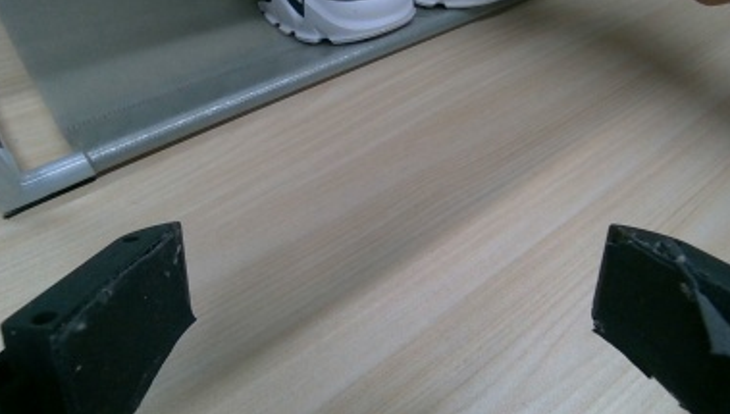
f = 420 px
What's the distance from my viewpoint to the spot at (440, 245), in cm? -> approx. 17.7 cm
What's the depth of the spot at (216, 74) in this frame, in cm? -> approx. 21.3 cm
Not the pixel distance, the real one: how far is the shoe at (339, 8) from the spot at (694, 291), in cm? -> approx. 20.2 cm
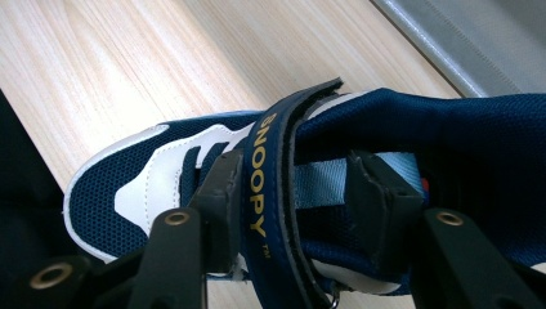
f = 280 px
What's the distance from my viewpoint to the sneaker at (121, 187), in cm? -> approx. 12.8 cm
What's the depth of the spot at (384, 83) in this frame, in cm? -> approx. 18.6 cm
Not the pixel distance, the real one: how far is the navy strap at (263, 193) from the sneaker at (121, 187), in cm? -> approx. 8.7 cm
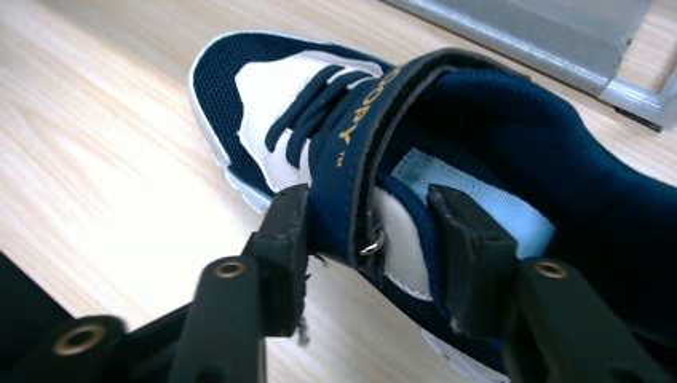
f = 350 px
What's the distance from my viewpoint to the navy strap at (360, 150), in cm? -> approx. 7.8 cm
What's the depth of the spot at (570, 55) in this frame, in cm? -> approx. 18.0 cm
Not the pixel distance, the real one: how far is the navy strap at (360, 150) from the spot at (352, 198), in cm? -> approx. 1.1 cm
